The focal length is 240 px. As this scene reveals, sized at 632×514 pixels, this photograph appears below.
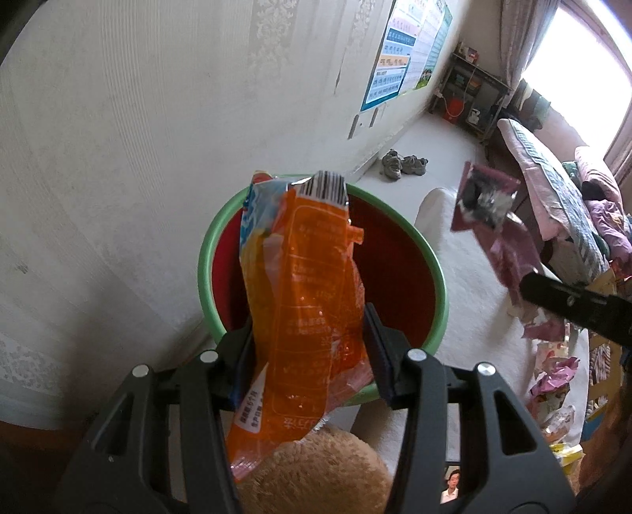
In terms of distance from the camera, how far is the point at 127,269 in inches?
10.06

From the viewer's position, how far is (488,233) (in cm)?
9.7

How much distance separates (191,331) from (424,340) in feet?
1.69

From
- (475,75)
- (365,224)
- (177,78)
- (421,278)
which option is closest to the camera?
(177,78)

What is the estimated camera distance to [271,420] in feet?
0.24

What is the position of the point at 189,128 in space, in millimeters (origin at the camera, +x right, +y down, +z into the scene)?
(-144, -140, 230)

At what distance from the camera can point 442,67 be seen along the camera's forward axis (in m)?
1.39

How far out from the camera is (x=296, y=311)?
7.5 centimetres

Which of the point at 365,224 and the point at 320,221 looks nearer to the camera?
the point at 320,221

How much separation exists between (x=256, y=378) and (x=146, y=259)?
0.979 ft

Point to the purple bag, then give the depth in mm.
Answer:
(486,201), 94 mm

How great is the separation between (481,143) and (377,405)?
266.5 cm

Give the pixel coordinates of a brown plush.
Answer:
(308, 470)

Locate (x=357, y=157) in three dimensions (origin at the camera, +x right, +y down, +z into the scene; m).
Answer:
(0.168, -0.359, 0.889)

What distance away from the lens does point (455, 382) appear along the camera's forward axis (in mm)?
62

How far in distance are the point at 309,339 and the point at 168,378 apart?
51 mm

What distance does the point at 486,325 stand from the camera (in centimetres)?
23.9

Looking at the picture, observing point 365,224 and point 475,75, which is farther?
point 475,75

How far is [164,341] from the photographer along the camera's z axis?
0.41 metres

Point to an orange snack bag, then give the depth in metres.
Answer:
[304,285], 0.077 metres
